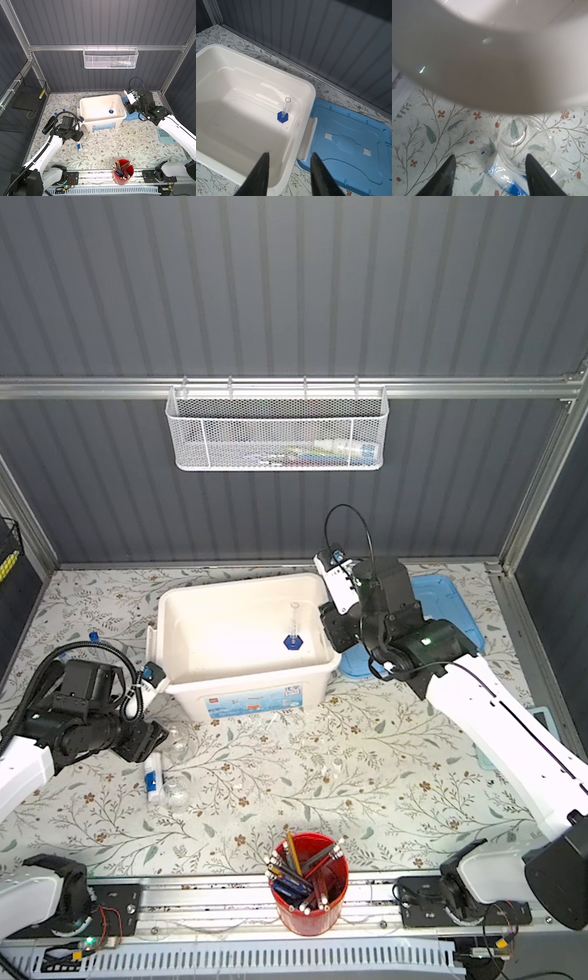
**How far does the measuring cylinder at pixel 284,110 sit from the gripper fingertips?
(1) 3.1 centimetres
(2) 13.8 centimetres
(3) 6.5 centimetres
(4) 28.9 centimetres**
(4) 28.9 centimetres

